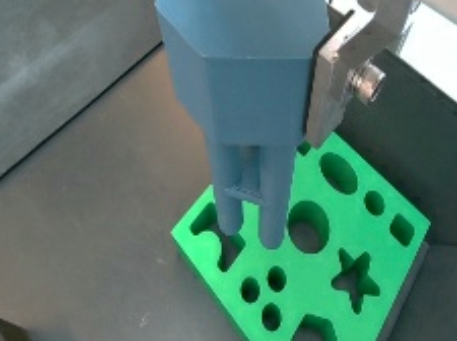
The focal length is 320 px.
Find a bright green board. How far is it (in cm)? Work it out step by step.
Position in the image: (368, 238)
Opposite edges: (235, 321), (402, 199)
Size in the image = √((402 − 235)² + (321 − 199)²) = 207 px
Actual size ≈ 24.1 cm
Distance from the camera = focal length × actual size / size in the image = 320 × 24.1 / 207 = 37.3 cm
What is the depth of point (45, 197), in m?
0.447
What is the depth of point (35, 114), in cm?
47.6
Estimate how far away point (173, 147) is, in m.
0.490
